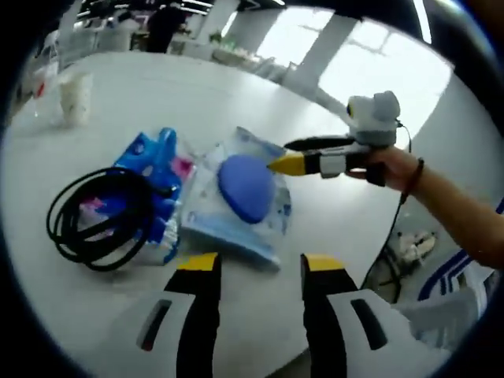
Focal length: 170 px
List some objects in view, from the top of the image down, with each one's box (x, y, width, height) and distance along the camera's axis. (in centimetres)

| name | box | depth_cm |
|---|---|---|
| blue plastic package | [85, 128, 109, 137] | 14.7 |
| blue plastic package | [181, 128, 110, 140] | 16.2 |
| blue oval object | [217, 154, 58, 70] | 20.2 |

